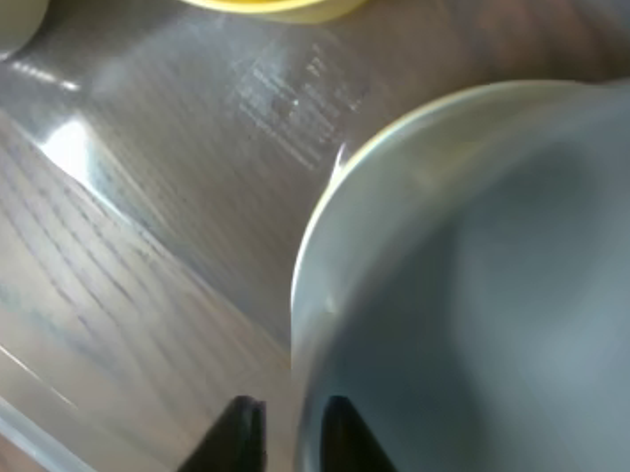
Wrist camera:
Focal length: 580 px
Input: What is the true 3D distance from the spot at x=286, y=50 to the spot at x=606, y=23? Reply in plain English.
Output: Straight-line distance, the spot at x=286, y=50 to the spot at x=606, y=23: 10.4 centimetres.
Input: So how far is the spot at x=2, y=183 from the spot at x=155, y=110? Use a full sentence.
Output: The segment joining the spot at x=2, y=183 and the spot at x=155, y=110 has a length of 6.8 centimetres.
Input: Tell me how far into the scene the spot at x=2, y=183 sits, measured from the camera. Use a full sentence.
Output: The z-distance from the camera to the spot at x=2, y=183 is 21.5 centimetres.
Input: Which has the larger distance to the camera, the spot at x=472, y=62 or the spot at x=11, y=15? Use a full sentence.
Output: Looking at the spot at x=472, y=62 and the spot at x=11, y=15, the one further back is the spot at x=472, y=62.
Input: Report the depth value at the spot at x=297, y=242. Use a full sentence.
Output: From the look of it, the spot at x=297, y=242 is 21.4 centimetres from the camera.
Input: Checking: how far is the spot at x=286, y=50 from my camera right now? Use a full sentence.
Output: The range from the camera to the spot at x=286, y=50 is 19.6 centimetres.
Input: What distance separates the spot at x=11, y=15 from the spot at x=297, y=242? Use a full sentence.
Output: The Euclidean distance from the spot at x=11, y=15 to the spot at x=297, y=242 measures 11.8 centimetres.
